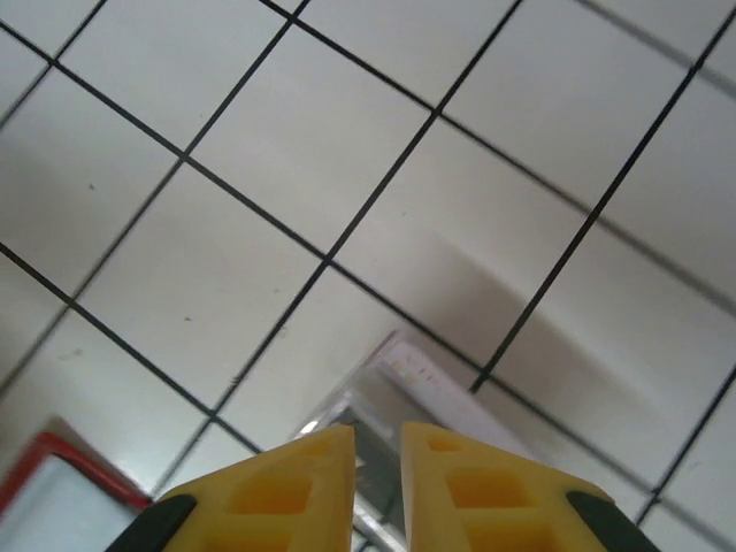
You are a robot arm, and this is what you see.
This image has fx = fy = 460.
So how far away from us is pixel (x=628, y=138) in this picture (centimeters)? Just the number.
24.0
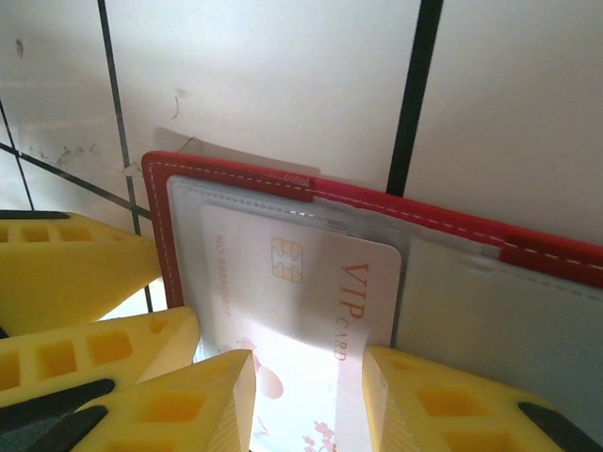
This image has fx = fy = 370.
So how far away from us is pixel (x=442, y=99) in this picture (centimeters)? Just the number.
6.8
